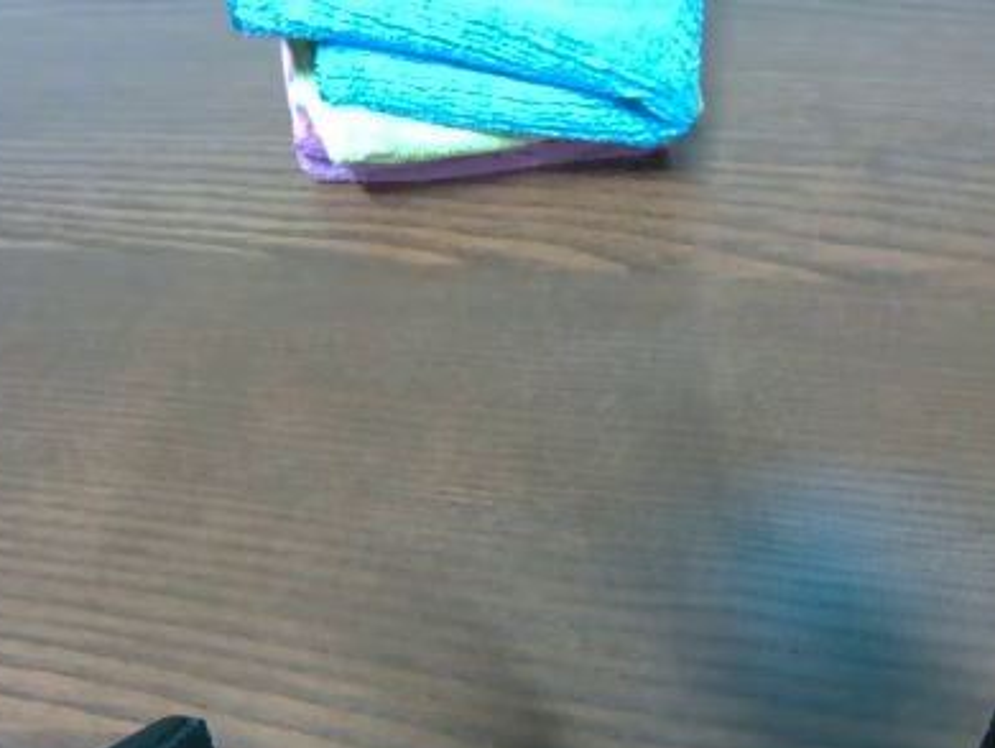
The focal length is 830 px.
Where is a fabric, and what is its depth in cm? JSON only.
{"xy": [542, 67], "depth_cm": 27.8}
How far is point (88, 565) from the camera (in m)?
0.23
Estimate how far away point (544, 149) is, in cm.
31.7
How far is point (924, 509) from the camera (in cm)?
23.4
